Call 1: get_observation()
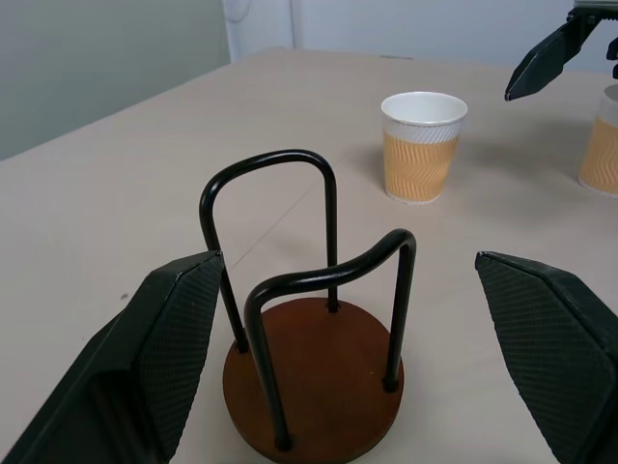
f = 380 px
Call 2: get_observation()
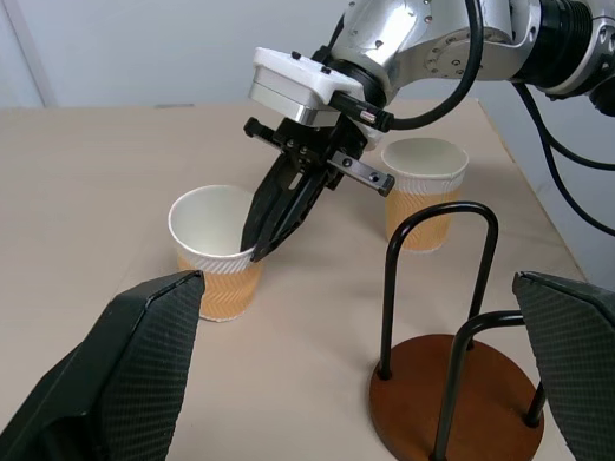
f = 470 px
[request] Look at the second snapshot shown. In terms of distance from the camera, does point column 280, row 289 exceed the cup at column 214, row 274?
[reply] Yep.
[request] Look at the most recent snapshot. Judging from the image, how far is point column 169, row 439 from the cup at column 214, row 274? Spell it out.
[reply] Twenty-five centimetres.
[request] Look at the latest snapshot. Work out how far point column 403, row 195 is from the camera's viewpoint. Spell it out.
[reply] Forty-two centimetres.
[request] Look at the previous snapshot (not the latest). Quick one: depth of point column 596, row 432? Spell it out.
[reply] Six centimetres.
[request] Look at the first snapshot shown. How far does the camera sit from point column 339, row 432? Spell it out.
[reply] Nineteen centimetres.
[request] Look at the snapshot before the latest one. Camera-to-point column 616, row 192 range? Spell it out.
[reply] Thirty-five centimetres.
